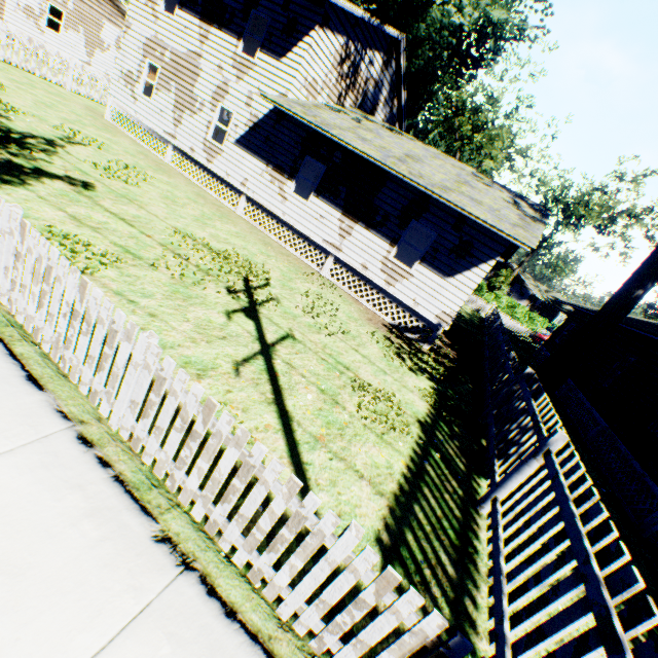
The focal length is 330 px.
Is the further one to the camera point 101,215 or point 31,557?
point 101,215

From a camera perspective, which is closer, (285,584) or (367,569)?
(367,569)

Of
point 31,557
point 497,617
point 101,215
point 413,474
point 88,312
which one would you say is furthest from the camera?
point 101,215

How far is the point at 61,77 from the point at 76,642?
85.2 feet

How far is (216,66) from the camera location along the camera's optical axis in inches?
551

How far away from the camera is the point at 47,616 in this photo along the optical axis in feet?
7.18

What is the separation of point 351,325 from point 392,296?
2.97 m

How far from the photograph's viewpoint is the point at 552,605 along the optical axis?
3258mm

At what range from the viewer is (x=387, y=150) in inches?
472

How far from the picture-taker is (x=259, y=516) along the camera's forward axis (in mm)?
3615

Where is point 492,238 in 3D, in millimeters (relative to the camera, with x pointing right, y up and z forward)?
(5319, 2951, 10672)

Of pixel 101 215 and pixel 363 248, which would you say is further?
pixel 363 248

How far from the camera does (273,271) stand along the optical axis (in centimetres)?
1077

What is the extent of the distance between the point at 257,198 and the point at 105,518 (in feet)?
43.8

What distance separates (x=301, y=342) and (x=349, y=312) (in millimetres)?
4043

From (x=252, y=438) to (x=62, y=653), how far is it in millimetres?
2540

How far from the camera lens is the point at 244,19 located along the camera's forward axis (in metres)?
13.1

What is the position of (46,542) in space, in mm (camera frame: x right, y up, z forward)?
(-2134, -1613, 2488)

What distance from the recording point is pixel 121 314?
10.5 ft

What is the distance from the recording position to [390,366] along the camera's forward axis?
29.9 ft

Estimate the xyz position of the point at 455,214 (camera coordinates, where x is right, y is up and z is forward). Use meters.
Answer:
(4.25, 3.84, 11.02)

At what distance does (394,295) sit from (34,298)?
33.6 ft

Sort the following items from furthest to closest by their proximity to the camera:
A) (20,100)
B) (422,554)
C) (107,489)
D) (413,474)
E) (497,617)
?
(20,100)
(413,474)
(422,554)
(497,617)
(107,489)
